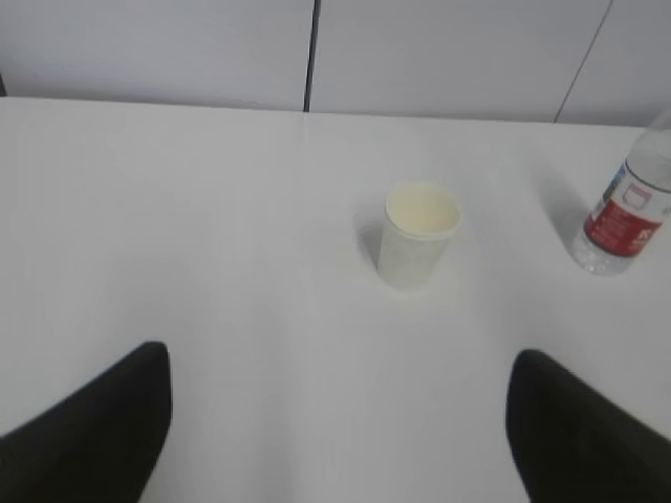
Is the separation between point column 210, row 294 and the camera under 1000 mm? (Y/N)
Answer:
Y.
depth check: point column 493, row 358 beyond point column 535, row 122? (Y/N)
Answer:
N.
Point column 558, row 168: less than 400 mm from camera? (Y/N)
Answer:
N.
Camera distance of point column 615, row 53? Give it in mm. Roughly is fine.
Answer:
About 708 mm.
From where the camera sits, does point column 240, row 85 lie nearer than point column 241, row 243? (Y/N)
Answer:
N.
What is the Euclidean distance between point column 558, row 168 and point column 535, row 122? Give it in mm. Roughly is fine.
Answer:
About 121 mm.
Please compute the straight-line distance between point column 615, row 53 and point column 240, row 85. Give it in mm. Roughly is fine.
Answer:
About 509 mm.
